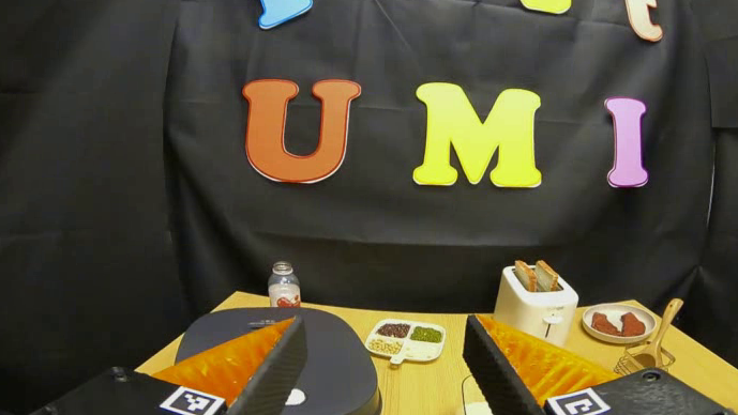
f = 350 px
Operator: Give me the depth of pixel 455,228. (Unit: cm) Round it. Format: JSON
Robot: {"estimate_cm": 83}
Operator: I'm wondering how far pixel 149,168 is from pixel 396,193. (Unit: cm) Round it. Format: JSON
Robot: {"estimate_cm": 68}
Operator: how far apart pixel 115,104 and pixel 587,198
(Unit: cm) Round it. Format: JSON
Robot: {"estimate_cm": 126}
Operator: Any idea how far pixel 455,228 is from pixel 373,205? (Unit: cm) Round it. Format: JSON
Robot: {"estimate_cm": 21}
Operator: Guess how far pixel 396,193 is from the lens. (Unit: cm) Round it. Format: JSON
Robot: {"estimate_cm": 83}
